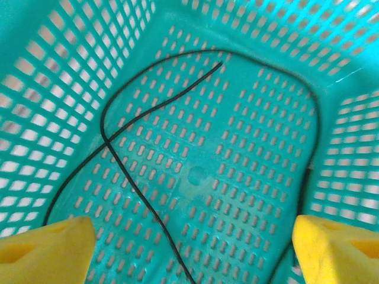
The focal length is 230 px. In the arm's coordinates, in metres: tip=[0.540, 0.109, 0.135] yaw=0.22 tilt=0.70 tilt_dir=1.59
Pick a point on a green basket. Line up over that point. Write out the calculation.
Green basket: at (195, 175)
Going straight down, the gripper lands at: (173, 211)
Gap right in the picture ≈ 0.019 m
Gap up in the picture ≈ 0.031 m
Picture right, in the arm's axes = (cos(yaw), sin(yaw)) = (cos(0.22), sin(0.22)) = (0.976, 0.218)
Picture up, in the arm's axes = (-sin(yaw), cos(yaw)) = (-0.218, 0.976)
Move = gap right * picture right + gap up * picture up = 0.019 * (0.976, 0.218) + 0.031 * (-0.218, 0.976) = (0.012, 0.034) m
New position = tip + move = (0.540, 0.109) + (0.012, 0.034) = (0.552, 0.143) m
Distance to move = sqrt(0.012^2 + 0.034^2) = 0.036 m
Already lined up (within 0.02 m)? 0.036 >= 0.02, so no
